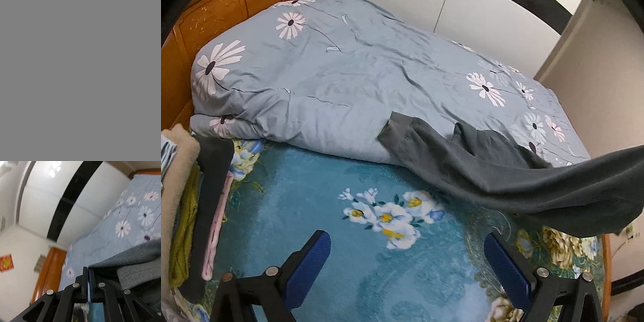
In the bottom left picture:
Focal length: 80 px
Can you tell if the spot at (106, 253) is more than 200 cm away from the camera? No
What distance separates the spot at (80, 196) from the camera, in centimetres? 123.6 cm
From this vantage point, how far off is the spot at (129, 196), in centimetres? 71.3 cm
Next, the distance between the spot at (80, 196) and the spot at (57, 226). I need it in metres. 0.828 m
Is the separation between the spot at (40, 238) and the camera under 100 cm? No
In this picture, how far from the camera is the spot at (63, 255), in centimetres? 159.9 cm
